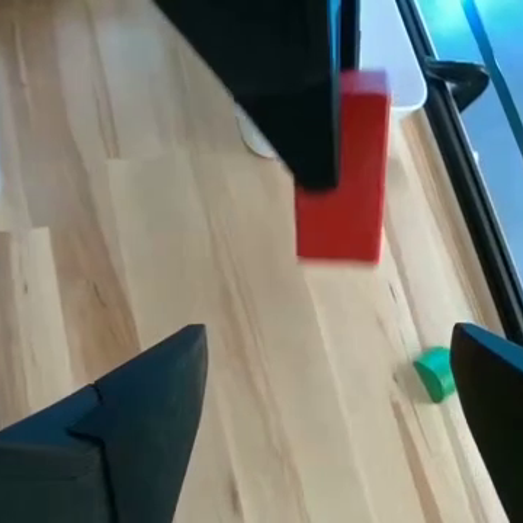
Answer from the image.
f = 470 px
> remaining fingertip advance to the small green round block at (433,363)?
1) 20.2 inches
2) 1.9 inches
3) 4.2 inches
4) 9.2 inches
4
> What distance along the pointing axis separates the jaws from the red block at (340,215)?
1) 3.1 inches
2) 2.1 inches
2
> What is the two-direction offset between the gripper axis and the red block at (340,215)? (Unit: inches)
0.2 inches right, then 0.6 inches up
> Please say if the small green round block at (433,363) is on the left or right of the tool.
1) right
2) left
1
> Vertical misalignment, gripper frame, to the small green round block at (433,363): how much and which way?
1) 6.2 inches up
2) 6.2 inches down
2
